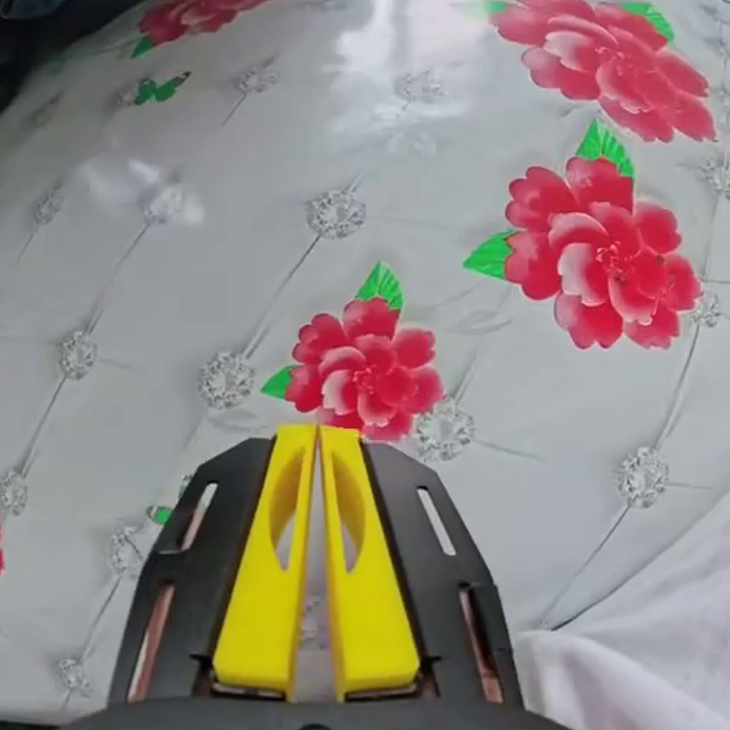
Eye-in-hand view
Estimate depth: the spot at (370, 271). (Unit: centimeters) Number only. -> 22.8
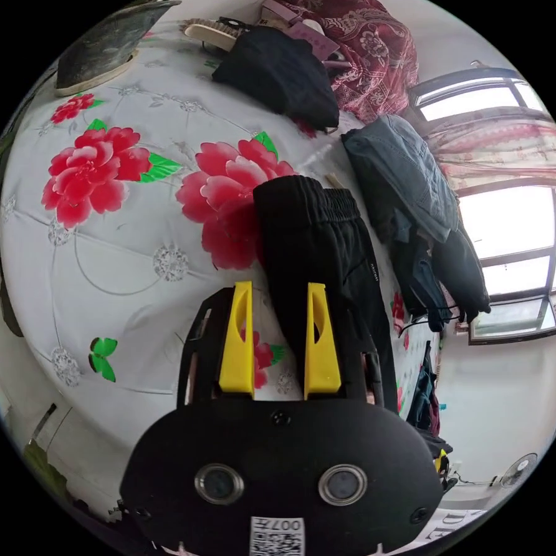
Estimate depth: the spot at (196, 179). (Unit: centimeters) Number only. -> 17.0
